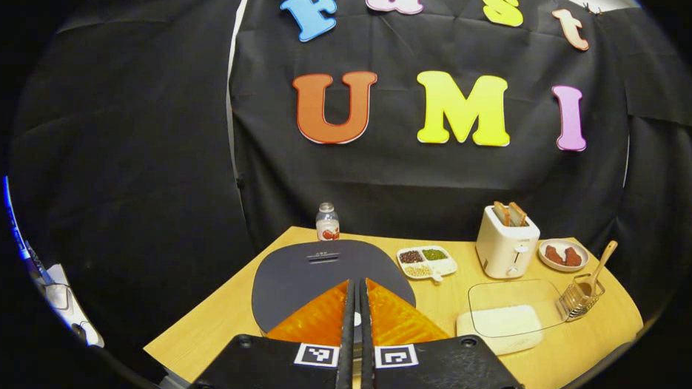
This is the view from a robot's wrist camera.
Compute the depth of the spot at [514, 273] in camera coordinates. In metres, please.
0.469 metres
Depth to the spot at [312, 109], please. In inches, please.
31.7 inches
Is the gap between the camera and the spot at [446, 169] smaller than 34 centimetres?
no
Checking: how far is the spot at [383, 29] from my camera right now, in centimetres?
66.3 centimetres
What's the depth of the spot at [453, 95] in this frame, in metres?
0.699 metres
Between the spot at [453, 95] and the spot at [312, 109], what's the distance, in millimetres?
513 millimetres
